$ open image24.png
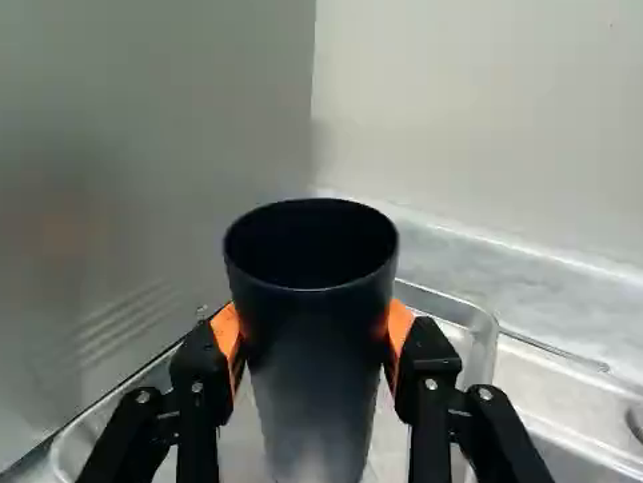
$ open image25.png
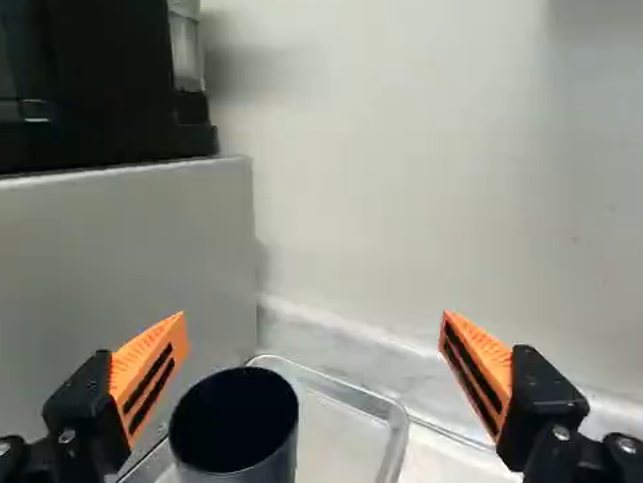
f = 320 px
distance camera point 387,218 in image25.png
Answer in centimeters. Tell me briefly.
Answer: Maybe 41.2 cm.
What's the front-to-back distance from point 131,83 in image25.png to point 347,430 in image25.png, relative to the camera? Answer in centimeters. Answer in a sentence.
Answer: Point 347,430 in image25.png is 12.3 cm farther back.
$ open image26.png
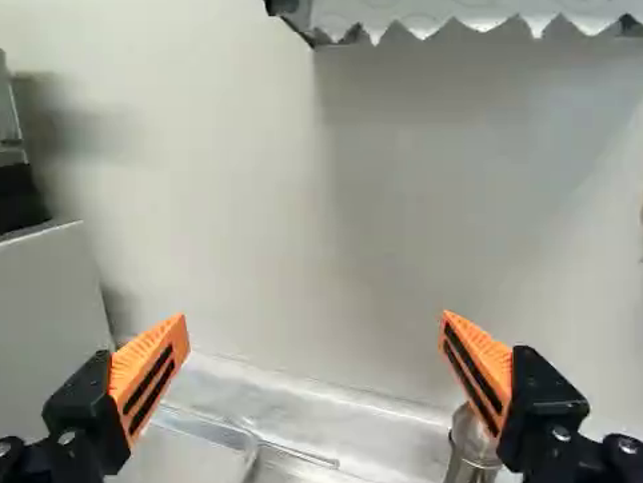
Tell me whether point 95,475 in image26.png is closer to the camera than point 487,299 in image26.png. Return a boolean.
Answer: True
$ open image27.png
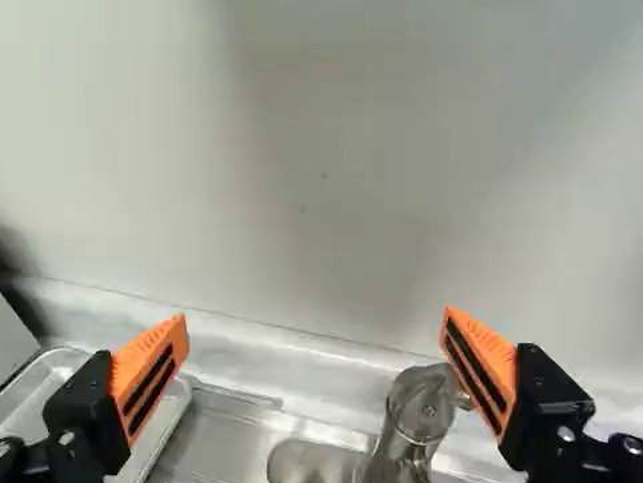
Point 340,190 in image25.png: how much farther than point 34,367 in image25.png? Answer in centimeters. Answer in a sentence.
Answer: Point 340,190 in image25.png is farther by 21.4 cm.
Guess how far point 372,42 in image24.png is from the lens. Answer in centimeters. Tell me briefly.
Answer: Approximately 35.1 cm.
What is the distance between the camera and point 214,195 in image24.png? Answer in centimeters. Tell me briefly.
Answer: Around 25.0 cm.
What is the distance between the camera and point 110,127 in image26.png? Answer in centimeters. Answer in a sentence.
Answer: Its depth is about 42.5 cm.
